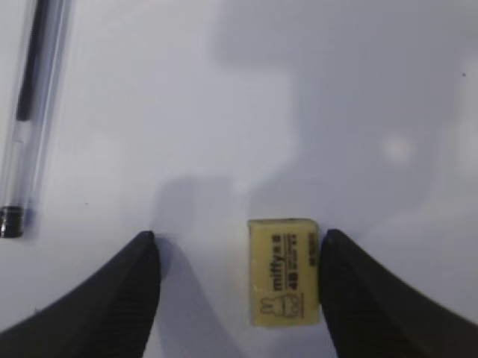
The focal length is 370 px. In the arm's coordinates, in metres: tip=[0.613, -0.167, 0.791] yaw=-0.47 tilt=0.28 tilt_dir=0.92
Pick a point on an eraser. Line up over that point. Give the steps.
Eraser: pixel (284, 271)
Where the gripper would land: (236, 236)
Gap right in the picture ≈ 0.013 m
Gap up in the picture ≈ -0.007 m
Picture right, in the arm's axes = (cos(yaw), sin(yaw)) = (cos(-0.47), sin(-0.47)) = (0.892, -0.453)
Picture up, in the arm's axes = (-sin(yaw), cos(yaw)) = (0.453, 0.892)
Move = gap right × picture right + gap up × picture up = 0.013 × (0.892, -0.453) + (-0.007) × (0.453, 0.892) = (0.008, -0.012) m
Goal = tip + move = (0.613, -0.167) + (0.008, -0.012) = (0.621, -0.179) m
Distance to move = √(0.008² + (-0.012)²) = 0.014 m
Lined up already (within 0.02 m)? 0.014 < 0.02, so yes
